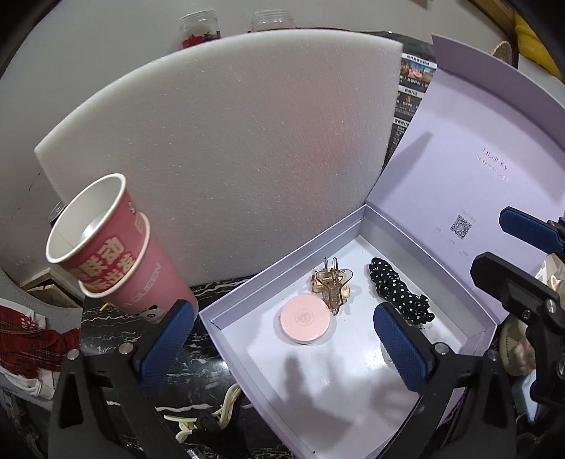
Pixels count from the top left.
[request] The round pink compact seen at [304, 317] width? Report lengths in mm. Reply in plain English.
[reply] The real width of the round pink compact seen at [304, 317] is roughly 49 mm.
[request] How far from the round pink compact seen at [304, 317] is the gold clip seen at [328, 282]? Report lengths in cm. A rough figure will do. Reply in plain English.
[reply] The distance separating the gold clip seen at [328, 282] and the round pink compact seen at [304, 317] is roughly 4 cm.
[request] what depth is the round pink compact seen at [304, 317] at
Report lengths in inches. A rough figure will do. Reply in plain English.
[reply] The distance between the lens and the round pink compact seen at [304, 317] is 8 in.
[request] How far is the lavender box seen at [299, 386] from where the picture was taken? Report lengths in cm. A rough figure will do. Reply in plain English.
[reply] The range from the camera to the lavender box seen at [299, 386] is 18 cm.
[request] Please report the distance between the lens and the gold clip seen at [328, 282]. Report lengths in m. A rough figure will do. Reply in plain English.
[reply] From the lens, the gold clip seen at [328, 282] is about 0.22 m away.
